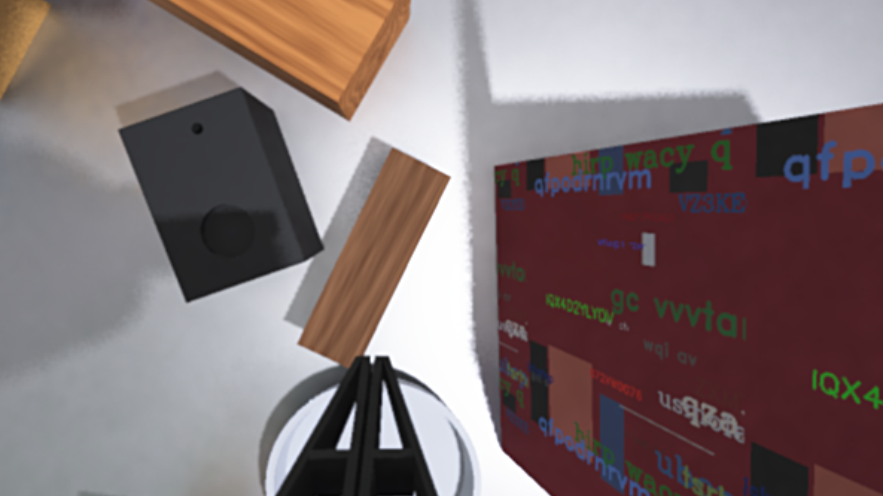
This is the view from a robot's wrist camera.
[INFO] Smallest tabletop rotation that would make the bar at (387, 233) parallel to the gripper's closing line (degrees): 63
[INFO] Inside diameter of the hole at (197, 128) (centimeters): 0.4
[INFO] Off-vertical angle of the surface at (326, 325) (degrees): 90
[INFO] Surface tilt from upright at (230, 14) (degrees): 90
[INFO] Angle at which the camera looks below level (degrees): 83
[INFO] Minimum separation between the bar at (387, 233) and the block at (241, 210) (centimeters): 0.9
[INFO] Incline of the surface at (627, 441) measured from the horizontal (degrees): 73
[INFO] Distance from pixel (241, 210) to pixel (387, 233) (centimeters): 6.2
